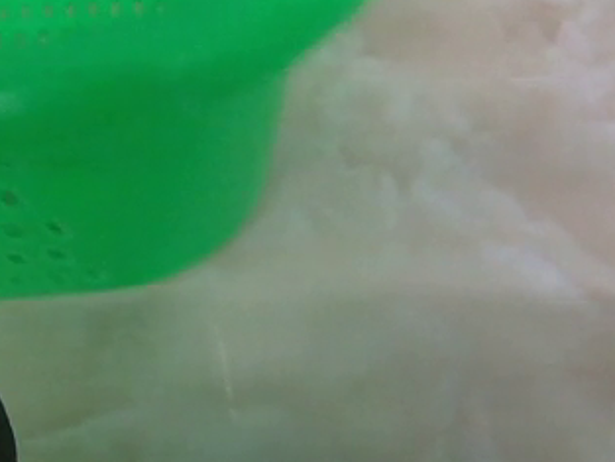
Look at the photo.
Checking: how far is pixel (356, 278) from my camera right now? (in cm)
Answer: About 18.4 centimetres.
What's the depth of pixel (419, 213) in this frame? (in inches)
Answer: About 7.6 inches.
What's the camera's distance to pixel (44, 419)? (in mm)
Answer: About 169 millimetres.
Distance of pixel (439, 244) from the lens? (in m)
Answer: About 0.188 metres.
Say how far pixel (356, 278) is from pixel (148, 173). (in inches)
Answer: About 2.7 inches.
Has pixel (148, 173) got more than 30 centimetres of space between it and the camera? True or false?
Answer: False.
